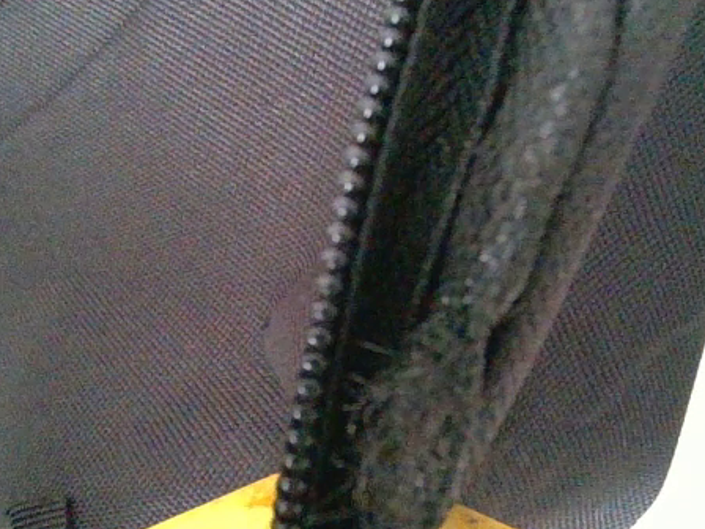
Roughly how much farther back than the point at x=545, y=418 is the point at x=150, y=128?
~2.2 cm
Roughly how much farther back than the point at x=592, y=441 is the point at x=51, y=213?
~2.6 cm
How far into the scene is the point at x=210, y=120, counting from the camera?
~15.8 cm
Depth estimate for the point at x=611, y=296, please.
~13.8 cm
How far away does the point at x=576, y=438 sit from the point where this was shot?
~13.9 cm
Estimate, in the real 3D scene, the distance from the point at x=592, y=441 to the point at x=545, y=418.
~1.3 cm
